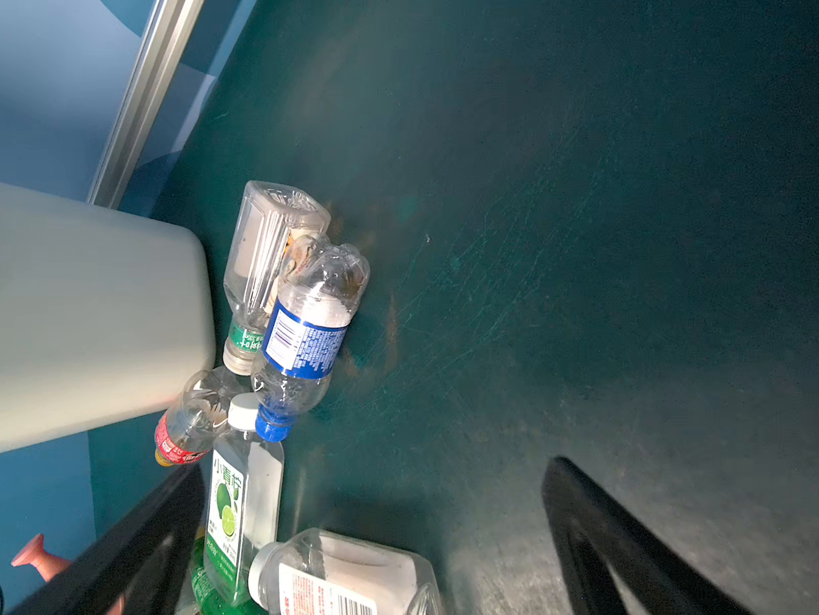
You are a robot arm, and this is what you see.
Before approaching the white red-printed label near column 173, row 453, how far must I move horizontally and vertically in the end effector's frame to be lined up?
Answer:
187mm left and 210mm down
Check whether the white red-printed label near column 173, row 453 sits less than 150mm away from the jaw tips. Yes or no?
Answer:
no
